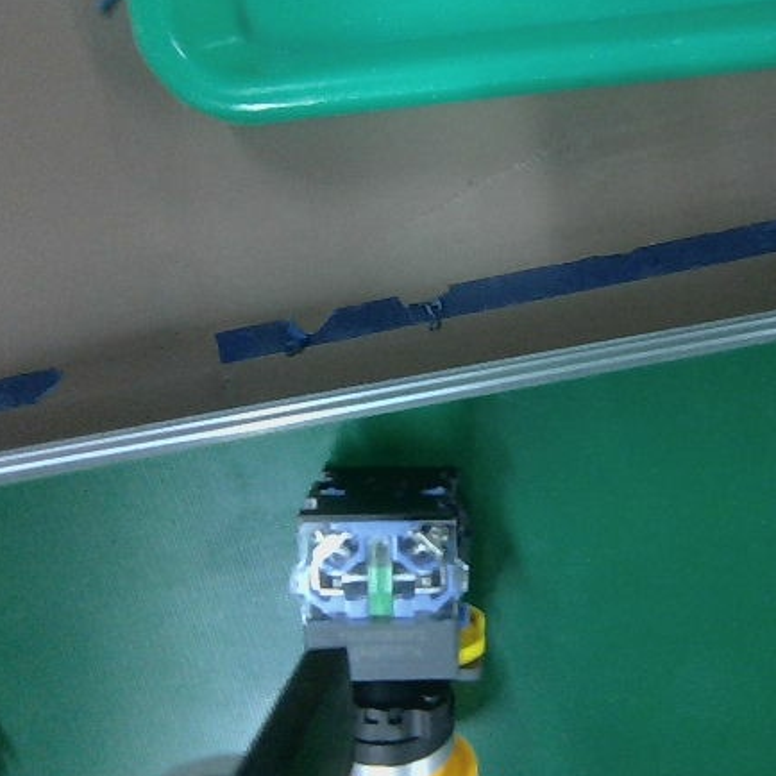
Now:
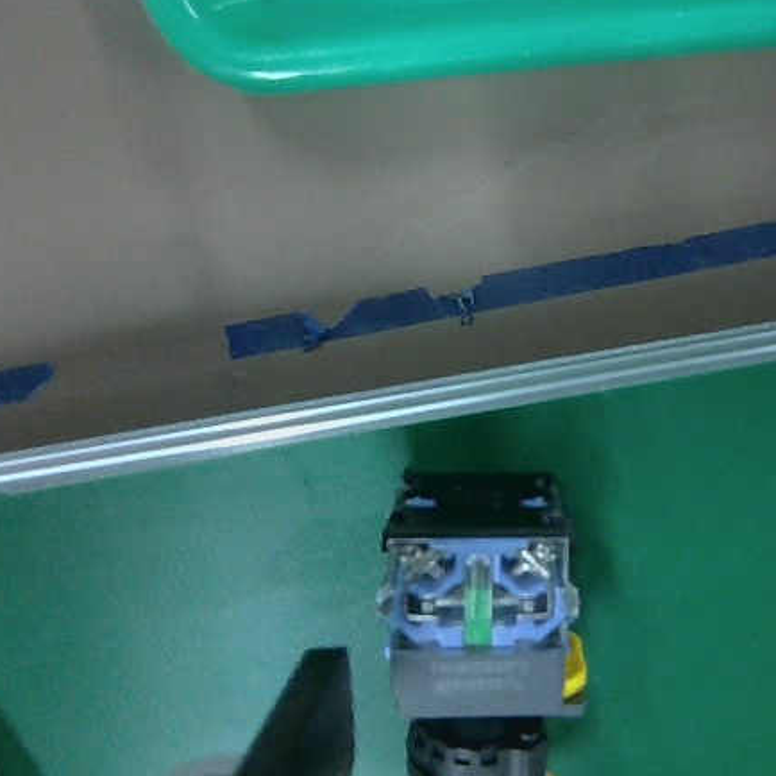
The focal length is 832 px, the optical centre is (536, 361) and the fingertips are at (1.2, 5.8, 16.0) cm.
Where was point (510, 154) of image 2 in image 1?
[472, 174]
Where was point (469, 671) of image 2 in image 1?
[373, 639]
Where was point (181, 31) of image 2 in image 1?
[171, 69]
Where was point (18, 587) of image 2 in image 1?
out of view
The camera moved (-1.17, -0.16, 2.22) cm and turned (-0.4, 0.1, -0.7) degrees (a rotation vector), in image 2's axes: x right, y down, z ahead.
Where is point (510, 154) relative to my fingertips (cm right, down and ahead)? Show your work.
Match in image 1: (472, 174)
Lens distortion: small
Without the rotation = (472, 174) rotated by (0.4, -0.1, 0.7) degrees = (473, 167)
Parallax in x = 473 − 510 = -37 px
Pixels from centre = 473 − 536 = -63 px
Depth = (focal length × move right − pixels from centre × move ahead) / parallax = (832 × (-1.17) − (-63) × 2.22) / (-37) = (-973.44 − (-139.86)) / (-37) = -833.58 / (-37) = 22.5 cm
Right of the camera = (x − centre x) × depth / focal length = (510 − 536) × 22.5 / 832 = -0.7 cm
Down from the camera = (y − centre y) × depth / focal length = (154 − 361) × 22.5 / 832 = -5.6 cm
From the fingertips = (right, down, depth) − fingertips = (-0.7, -5.6, 22.5) − (1.2, 5.8, 16.0) = (-1.9, -11.4, 6.5) cm
Between the fingers? no
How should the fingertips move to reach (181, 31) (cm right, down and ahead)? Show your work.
Match in image 1: (171, 69)
Lens distortion: small
Without the rotation = (171, 69) rotated by (0.4, -0.1, 0.7) degrees = (172, 58)
Parallax in y = 58 − 31 = 27 px
Pixels from centre = 58 − 361 = -303 px
Depth = (focal length × move down − pixels from centre × move ahead) / parallax = (832 × (-0.16) − (-303) × 2.22) / 27 = (-133.12 − (-672.66)) / 27 = 539.54 / 27 = 20.0 cm
Right of the camera = (x − centre x) × depth / focal length = (181 − 536) × 20.0 / 832 = -8.5 cm
Down from the camera = (y − centre y) × depth / focal length = (31 − 361) × 20.0 / 832 = -7.9 cm
From the fingertips = (right, down, depth) − fingertips = (-8.5, -7.9, 20.0) − (1.2, 5.8, 16.0) = (-9.7, -13.7, 4.0) cm
Between the fingers? no
